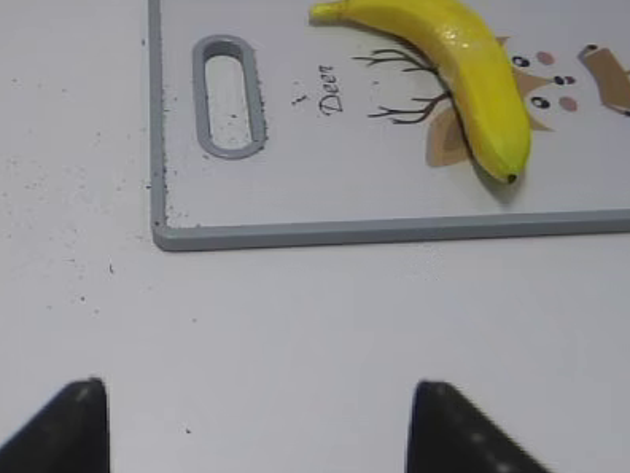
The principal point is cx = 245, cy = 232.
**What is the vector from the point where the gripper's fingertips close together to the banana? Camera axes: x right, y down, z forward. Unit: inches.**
(4.1, -6.7, 14.5)

